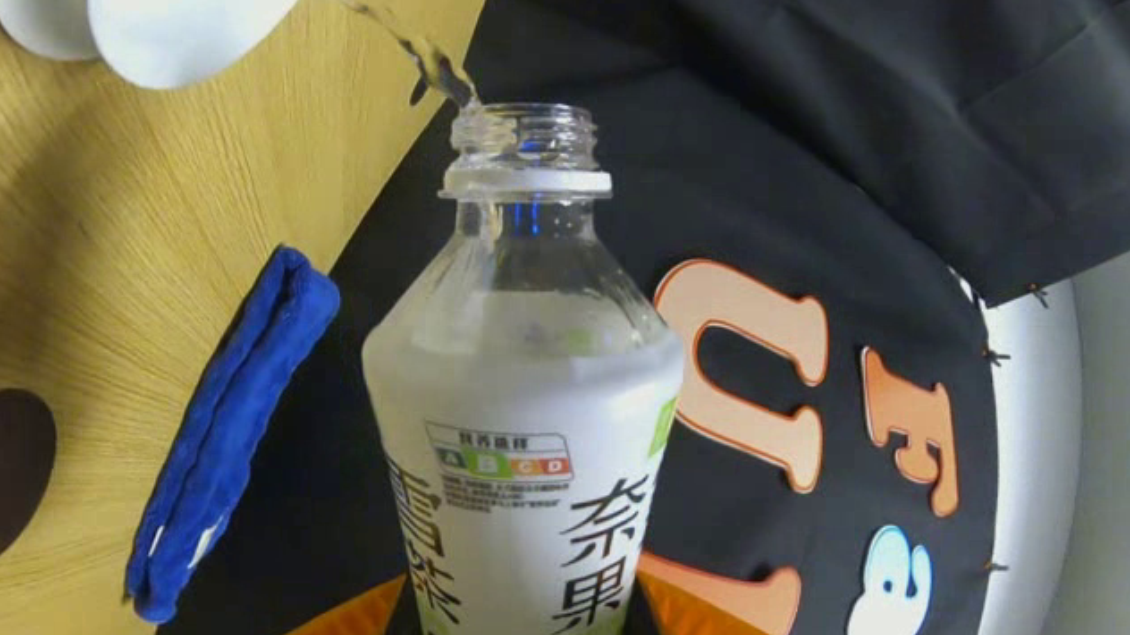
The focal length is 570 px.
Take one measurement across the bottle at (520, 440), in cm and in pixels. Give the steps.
True span: about 4.8 cm
Opposite edges: (374, 410), (657, 469)
Apparent span = sqrt((657 - 374)^2 + (469 - 410)^2) = 289 px
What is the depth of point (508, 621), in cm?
9.5
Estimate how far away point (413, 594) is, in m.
0.121
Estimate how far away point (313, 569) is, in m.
0.463
